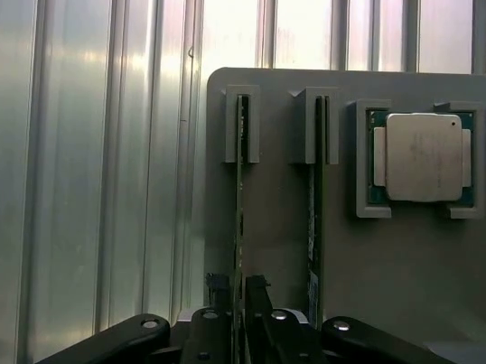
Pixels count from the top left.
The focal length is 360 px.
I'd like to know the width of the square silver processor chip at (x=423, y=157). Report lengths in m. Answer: 0.038 meters
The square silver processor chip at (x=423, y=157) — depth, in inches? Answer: 6.7 inches
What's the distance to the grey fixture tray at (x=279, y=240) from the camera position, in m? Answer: 0.181 meters
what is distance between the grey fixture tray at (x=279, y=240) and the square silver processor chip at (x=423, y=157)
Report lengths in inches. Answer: 3.2 inches
